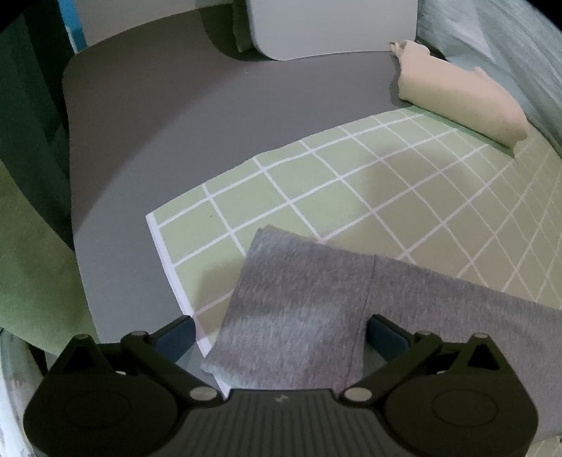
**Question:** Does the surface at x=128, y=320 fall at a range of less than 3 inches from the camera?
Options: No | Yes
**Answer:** No

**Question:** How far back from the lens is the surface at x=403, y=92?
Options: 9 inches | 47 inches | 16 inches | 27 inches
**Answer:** 9 inches

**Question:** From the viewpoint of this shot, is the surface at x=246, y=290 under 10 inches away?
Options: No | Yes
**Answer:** Yes

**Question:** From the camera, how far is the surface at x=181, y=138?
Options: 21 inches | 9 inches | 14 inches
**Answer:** 9 inches

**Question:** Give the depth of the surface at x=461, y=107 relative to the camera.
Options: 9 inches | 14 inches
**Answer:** 9 inches

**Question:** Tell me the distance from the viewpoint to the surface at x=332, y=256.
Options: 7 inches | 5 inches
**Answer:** 7 inches

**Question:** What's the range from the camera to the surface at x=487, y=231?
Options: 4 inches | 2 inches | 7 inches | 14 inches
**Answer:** 7 inches

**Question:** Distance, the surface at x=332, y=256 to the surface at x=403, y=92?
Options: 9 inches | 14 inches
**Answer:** 9 inches

